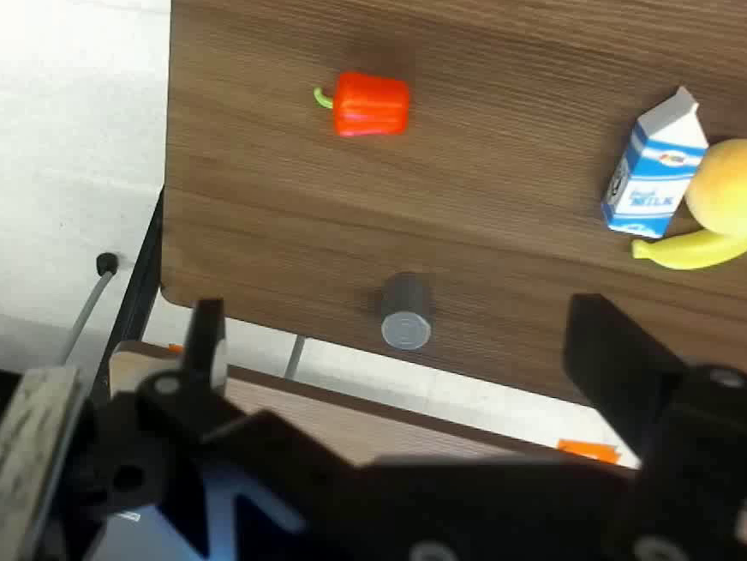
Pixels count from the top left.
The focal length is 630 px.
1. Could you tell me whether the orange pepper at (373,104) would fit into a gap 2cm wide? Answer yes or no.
No.
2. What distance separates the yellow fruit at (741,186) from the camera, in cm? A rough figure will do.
42
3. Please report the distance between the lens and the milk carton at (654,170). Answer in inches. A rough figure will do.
17
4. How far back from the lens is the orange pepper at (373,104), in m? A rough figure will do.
0.47
